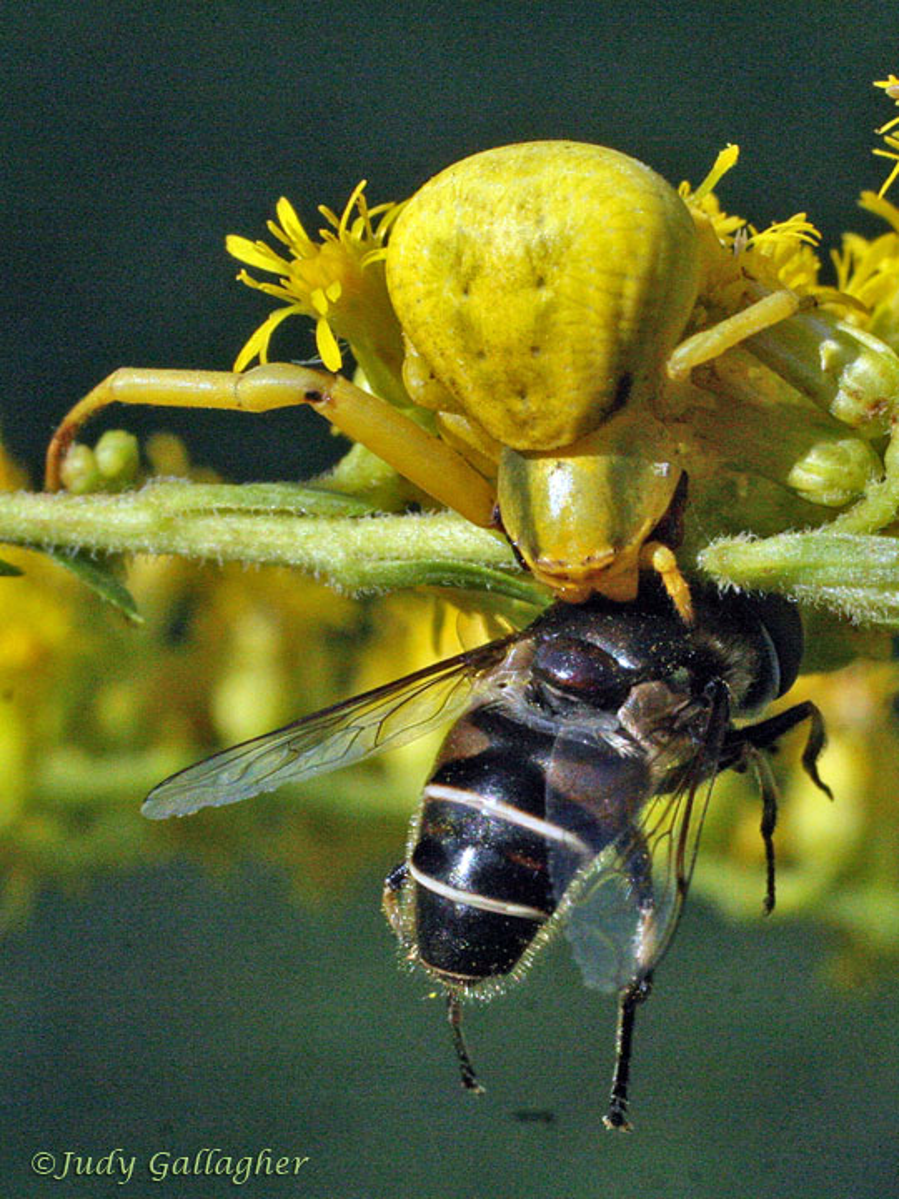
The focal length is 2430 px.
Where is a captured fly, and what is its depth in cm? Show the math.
Position in the image: (553, 783)
Opposite edges: (153, 818), (808, 703)
Span in pixels = √((808 - 153)² + (818 - 703)²) = 665 px
True span ≈ 1.6 cm
Depth = focal length × true span / span in pixels = 2430 × 1.6 / 665 = 5.8 cm
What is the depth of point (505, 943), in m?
0.059
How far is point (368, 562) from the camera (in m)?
0.060
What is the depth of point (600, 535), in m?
0.055
